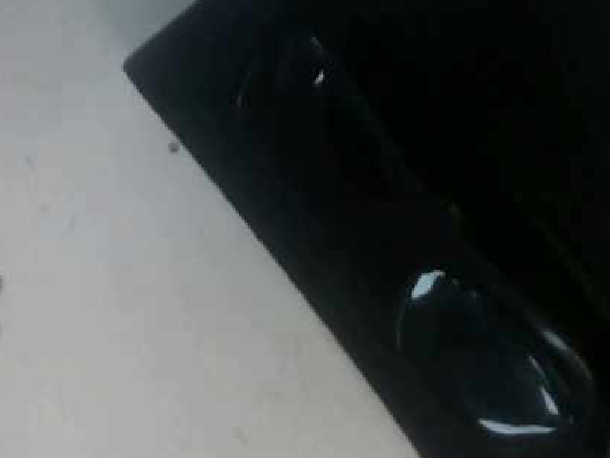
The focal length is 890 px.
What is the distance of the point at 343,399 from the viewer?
26.6cm

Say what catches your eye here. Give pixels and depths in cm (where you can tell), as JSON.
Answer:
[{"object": "glasses", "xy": [464, 337]}, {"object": "case", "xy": [584, 99], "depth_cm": 24.2}]

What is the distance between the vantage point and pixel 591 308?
0.240 metres

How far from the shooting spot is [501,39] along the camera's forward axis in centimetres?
24.6

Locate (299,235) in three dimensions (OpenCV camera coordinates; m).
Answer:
(-0.002, 0.002, 0.258)

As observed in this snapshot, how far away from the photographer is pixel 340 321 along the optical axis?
0.259 metres

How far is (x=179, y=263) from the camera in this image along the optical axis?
0.911 ft

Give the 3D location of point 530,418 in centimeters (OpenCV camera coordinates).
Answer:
(6.3, 5.3, 24.4)

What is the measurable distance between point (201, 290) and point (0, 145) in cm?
7.9

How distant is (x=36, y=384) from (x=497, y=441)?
0.143m

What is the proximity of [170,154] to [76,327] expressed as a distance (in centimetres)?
6.2

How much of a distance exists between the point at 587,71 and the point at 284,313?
0.363ft

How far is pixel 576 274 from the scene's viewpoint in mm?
241

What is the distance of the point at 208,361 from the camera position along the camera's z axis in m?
0.275

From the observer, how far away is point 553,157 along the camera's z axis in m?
0.243
